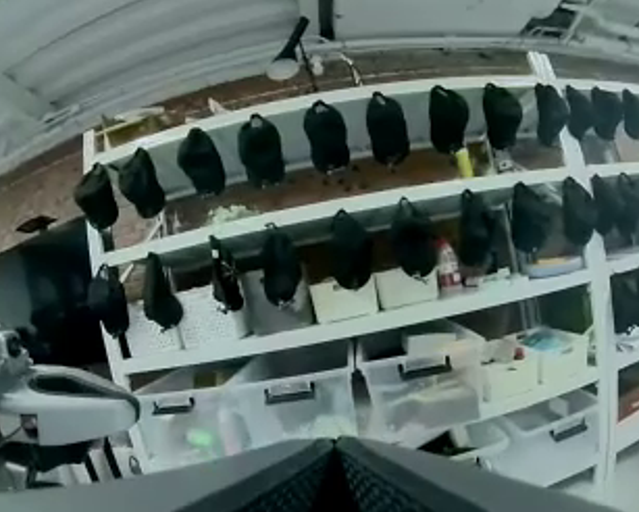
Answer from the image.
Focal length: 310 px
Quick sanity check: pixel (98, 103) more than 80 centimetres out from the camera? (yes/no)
yes
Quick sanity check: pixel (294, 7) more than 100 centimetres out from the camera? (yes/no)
yes
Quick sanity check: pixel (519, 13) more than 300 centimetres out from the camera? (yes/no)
no
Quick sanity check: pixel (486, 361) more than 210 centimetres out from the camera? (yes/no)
no
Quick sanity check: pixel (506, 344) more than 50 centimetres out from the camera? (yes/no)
yes
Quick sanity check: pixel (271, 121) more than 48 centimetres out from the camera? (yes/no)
yes
